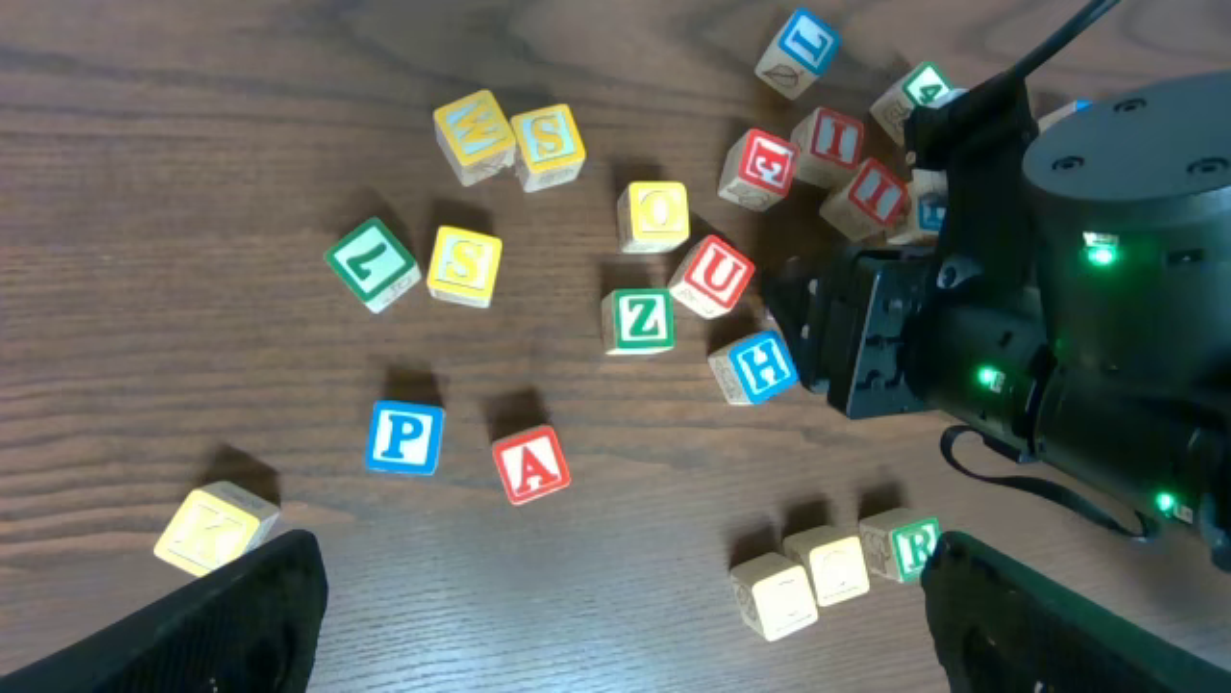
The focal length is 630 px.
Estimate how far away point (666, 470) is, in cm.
33.6
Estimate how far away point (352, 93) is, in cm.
31.8
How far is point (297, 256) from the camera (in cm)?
30.5
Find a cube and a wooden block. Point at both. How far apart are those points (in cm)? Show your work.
Cube: at (464, 268), depth ≈ 29.2 cm
Wooden block: at (772, 588), depth ≈ 31.1 cm
Offset across the image ≈ 21.6 cm
Depth offset = 31.1 - 29.2 = 1.9 cm
Straight-line distance = sqrt(offset across the image^2 + depth offset^2) = sqrt(21.6^2 + 1.9^2) = 21.7 cm
